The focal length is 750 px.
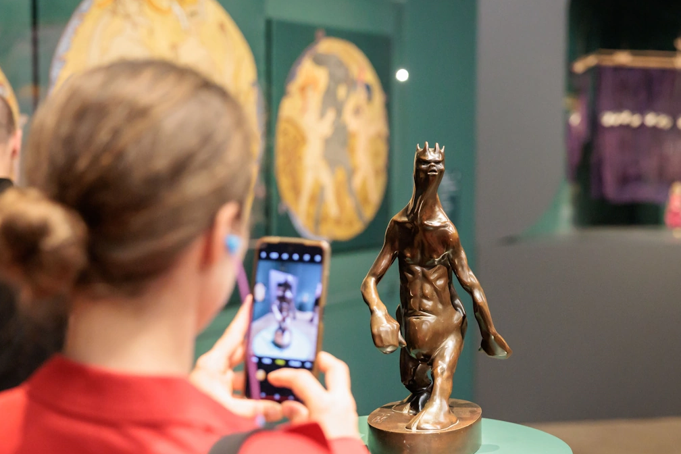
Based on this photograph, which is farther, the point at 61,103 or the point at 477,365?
the point at 477,365

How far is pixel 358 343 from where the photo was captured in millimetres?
4056

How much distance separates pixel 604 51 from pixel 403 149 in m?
2.29

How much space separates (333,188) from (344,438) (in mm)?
3052

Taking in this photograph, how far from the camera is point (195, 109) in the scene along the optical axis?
75cm

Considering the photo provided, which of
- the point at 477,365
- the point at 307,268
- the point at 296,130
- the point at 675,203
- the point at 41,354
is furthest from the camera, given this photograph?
the point at 675,203

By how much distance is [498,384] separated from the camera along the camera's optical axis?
4.34 m

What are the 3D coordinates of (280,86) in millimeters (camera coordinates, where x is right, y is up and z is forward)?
(-287, 666, 3579)

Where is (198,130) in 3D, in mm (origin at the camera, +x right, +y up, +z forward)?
(-140, 95, 743)

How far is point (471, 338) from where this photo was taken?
4658 mm

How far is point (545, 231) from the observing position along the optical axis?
526 centimetres

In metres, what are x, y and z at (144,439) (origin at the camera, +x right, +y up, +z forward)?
(-0.19, -0.21, 0.75)

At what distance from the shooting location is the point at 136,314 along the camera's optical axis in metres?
0.78

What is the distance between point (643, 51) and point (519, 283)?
2552 millimetres

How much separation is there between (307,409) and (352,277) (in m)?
3.07

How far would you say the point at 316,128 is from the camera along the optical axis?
377cm

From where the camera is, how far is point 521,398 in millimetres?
4384

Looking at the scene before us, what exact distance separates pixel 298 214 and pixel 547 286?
1.58 meters

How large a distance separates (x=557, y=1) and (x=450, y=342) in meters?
2.86

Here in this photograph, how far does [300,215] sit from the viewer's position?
12.3ft

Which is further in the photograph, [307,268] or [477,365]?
[477,365]

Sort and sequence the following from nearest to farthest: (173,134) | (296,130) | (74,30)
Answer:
(173,134), (74,30), (296,130)

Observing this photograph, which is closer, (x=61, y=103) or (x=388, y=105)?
(x=61, y=103)
